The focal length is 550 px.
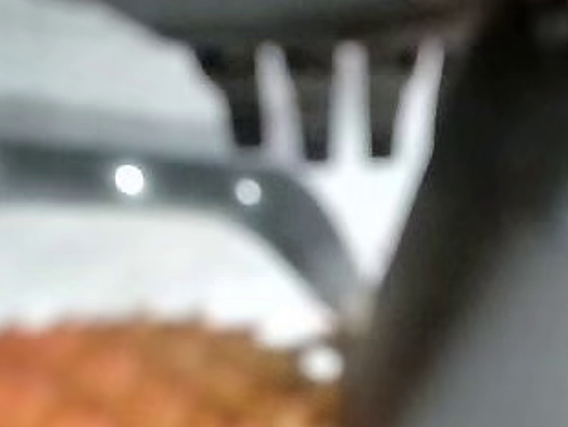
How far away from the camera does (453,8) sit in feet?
0.228

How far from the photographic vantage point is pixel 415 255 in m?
0.067

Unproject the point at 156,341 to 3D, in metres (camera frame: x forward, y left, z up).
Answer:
(0.128, 0.028, -0.028)

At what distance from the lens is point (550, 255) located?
0.047 meters

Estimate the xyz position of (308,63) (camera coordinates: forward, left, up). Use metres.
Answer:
(0.108, -0.005, 0.029)

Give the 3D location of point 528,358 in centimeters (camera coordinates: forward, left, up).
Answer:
(6.2, -2.9, -1.7)

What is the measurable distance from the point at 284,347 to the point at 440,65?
87 mm

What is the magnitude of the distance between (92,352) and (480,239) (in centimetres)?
9.3

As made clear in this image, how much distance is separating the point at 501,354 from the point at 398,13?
0.047 meters

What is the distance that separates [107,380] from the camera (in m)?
0.117

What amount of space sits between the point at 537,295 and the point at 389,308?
27 mm

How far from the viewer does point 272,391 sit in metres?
0.125

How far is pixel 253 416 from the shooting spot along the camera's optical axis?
11.9cm

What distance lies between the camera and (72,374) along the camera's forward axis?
0.116 m

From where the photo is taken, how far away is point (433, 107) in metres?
0.066

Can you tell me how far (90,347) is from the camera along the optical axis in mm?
122
